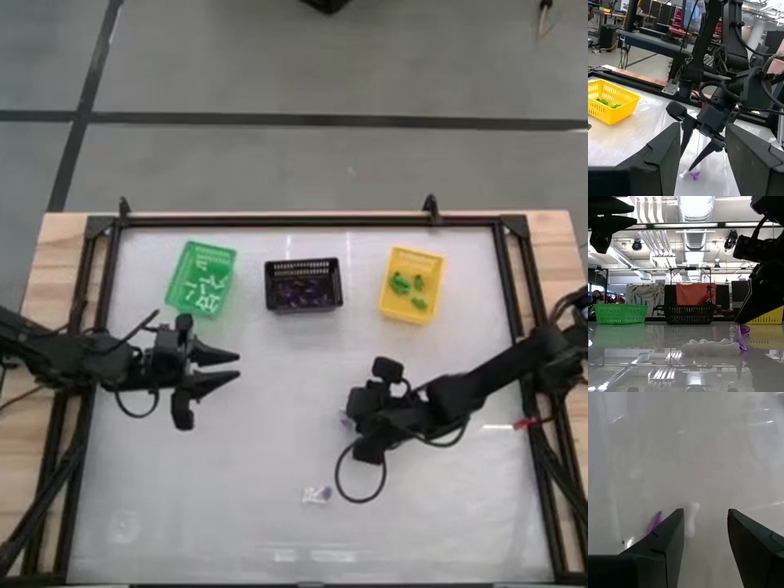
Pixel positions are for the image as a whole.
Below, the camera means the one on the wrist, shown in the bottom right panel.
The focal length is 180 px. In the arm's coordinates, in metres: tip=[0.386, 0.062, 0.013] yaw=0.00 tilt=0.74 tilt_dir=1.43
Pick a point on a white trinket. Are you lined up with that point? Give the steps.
White trinket: at (690, 527)
Where the gripper would land if lowered straight down: (704, 523)
Error right in the picture ≈ -0.010 m
Error up in the picture ≈ -0.003 m
Picture right, in the arm's axes = (cos(yaw), sin(yaw)) = (cos(0.00), sin(0.00)) = (1.000, 0.000)
Picture up, in the arm's axes = (-sin(yaw), cos(yaw)) = (0.000, 1.000)
Move = error right · picture right + error up · picture up = -0.010 · (1.000, 0.000) + (-0.003) · (0.000, 1.000) = (-0.010, -0.003) m
Target = tip + move = (0.386, 0.062) + (-0.010, -0.003) = (0.376, 0.059) m
Length of the move = √((-0.010)² + (-0.003)²) = 0.010 m
Lined up (within 0.02 m)? 0.010 < 0.02, so yes
